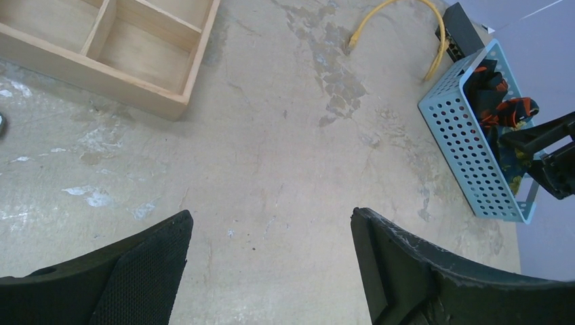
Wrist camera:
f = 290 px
By my estimate, the wooden tray at pixel (135, 61) is 27.7 cm from the camera.
Pixel (517, 197) appears at a camera distance of 56.8 cm.
Measured from the camera, the farther of pixel (68, 235) and pixel (379, 44) is pixel (379, 44).
In this image, pixel (517, 159) is behind pixel (305, 292) by roughly 14.2 cm.
Pixel (215, 107) is at a depth of 31.6 cm.
The depth of pixel (460, 158) is 51.8 cm.
